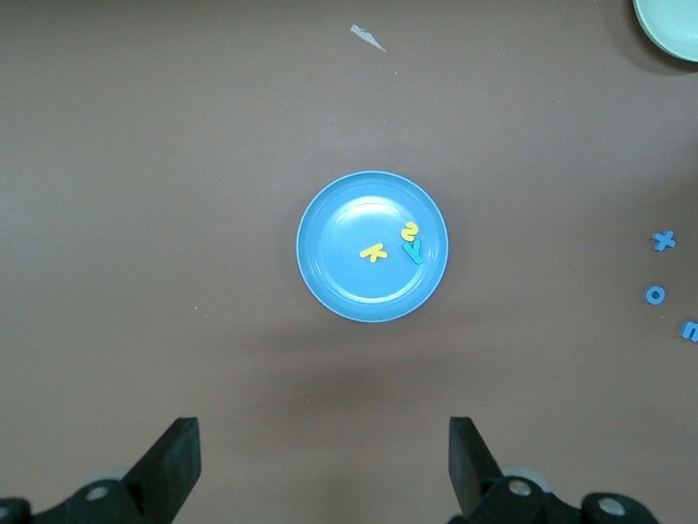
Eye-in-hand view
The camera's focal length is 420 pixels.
Which way should you move, and how far in each direction, so you point directly at the blue plate seen at x=372, y=242, in millimeters? A rough figure will do.
Answer: Right 36 mm; up 59 mm.
Tell me the along-axis distance from the gripper's tips to the blue plate seen at x=372, y=242. Give it in millimeters. A rough figure will do.
Answer: About 407 mm.
